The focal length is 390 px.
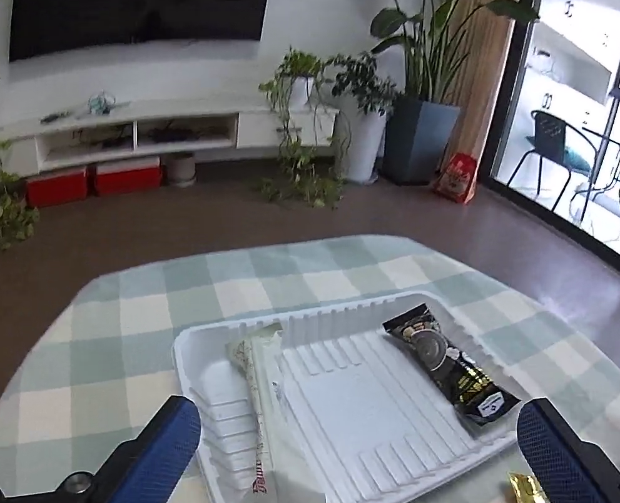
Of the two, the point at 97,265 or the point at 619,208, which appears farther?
the point at 619,208

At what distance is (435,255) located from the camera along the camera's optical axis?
0.55m

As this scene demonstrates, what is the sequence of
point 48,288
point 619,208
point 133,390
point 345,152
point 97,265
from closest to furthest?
point 133,390 → point 48,288 → point 97,265 → point 345,152 → point 619,208

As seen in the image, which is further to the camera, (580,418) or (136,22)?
(136,22)

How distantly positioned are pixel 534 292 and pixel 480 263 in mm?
279

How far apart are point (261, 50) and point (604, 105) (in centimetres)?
317.3

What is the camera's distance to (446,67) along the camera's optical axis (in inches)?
77.33

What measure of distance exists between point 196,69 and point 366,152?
1059 mm

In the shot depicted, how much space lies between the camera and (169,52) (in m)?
1.72

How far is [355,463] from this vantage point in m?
0.25

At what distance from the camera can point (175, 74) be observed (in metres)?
1.80

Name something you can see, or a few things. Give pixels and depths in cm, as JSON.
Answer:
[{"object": "white tray", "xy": [220, 353], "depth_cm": 33.0}, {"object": "white packet", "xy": [270, 428], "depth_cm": 23.1}, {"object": "checked bench", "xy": [120, 291], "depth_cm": 39.6}, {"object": "black packet", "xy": [448, 366], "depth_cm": 31.9}]

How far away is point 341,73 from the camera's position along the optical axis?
1973 millimetres

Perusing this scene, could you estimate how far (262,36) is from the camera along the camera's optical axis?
187.0 centimetres

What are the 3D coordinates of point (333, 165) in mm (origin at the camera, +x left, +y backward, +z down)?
(-131, -2213, -501)

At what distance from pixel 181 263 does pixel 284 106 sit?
1.55 meters

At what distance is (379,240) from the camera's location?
55.2cm

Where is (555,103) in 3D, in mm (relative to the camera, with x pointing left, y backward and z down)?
(-1973, -2560, -1299)
